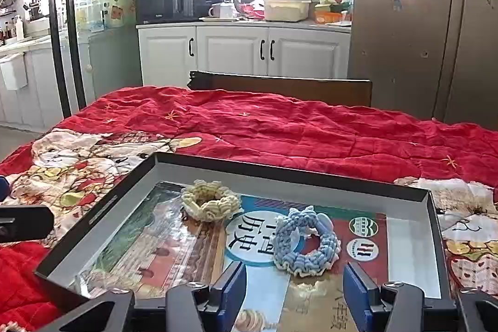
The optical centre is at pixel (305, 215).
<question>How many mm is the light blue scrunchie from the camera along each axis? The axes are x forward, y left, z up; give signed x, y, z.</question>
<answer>(311, -10, -34)</answer>
